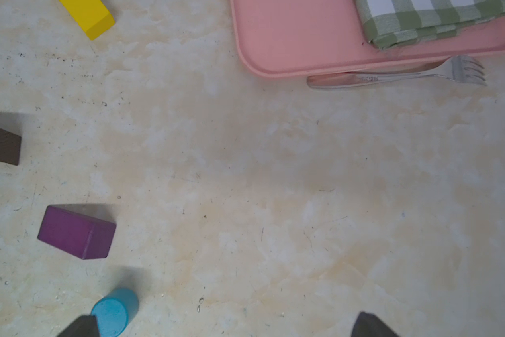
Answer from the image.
Of the fork and the blue cylinder, which sits deeper in the scene?
fork
what length is the loose purple wedge
In inches, please. Just the number.
2.4
Work out how far the blue cylinder at pixel (115,313) is from the loose purple wedge at pixel (77,231). In inches, please. Just the number.
2.7
